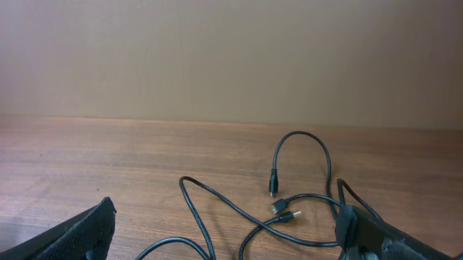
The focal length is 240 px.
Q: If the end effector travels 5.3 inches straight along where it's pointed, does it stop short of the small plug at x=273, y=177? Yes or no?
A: yes
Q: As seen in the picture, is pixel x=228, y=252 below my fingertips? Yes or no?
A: yes
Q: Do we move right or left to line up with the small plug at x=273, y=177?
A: right
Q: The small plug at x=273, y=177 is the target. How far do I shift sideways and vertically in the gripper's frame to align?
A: right: 2.7 inches / down: 6.1 inches
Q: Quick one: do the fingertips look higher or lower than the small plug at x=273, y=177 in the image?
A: lower
